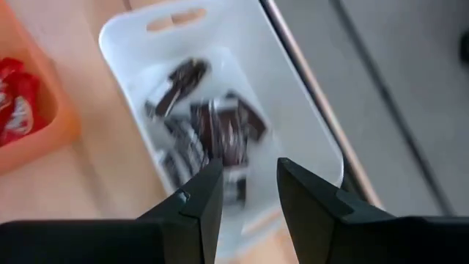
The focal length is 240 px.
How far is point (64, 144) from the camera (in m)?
0.222
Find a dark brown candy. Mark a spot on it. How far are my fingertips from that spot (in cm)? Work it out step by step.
Where the fingertips would meet: pixel (256, 170), depth ≈ 10.9 cm
Dark brown candy: pixel (253, 123), depth ≈ 25.1 cm
Forward = object depth - fingertip depth = 25.1 - 10.9 = 14.2 cm
Right of the fingertips ≈ 1.0 cm
Down from the fingertips ≈ -2.6 cm
Total distance = √(forward² + right² + down²) = √(14.2² + 1.0² + (-2.6)²) = 14.5 cm
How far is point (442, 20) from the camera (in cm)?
168.1
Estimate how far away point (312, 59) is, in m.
1.358
